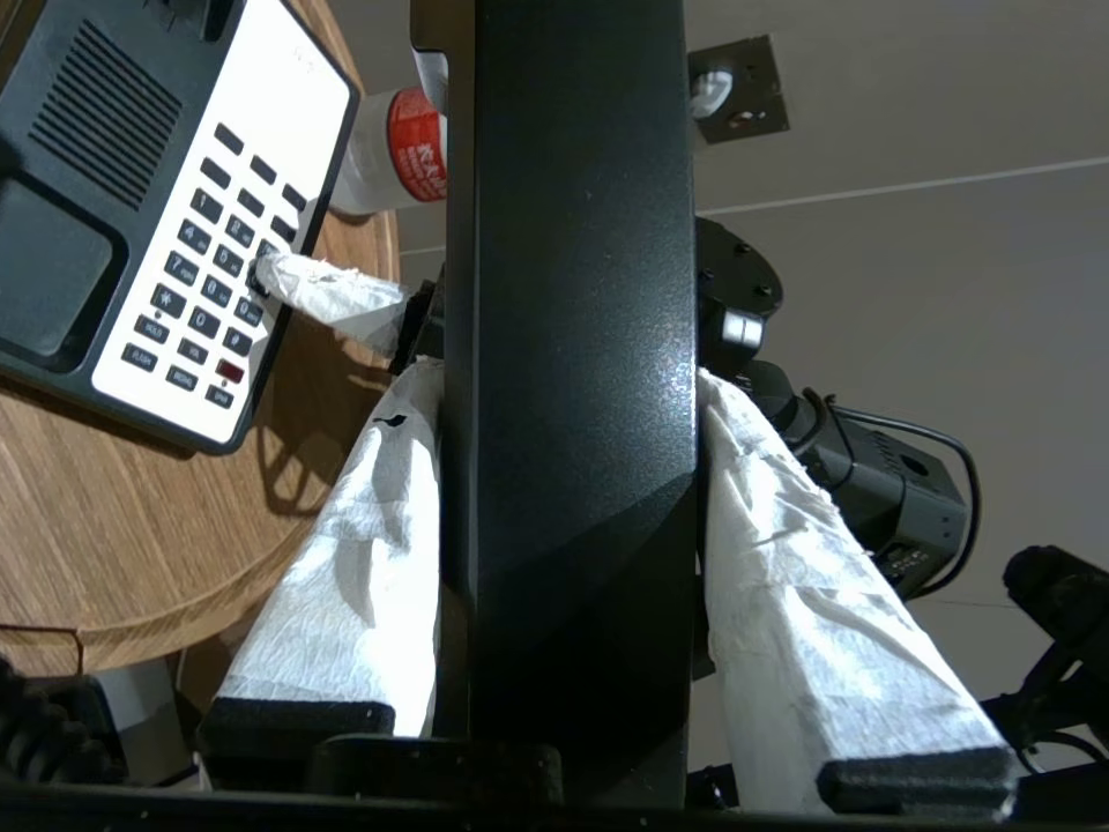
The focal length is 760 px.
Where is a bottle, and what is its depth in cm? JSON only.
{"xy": [392, 171], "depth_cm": 41.9}
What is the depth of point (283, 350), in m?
0.43
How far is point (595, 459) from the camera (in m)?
0.10
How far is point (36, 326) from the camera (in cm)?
27.1
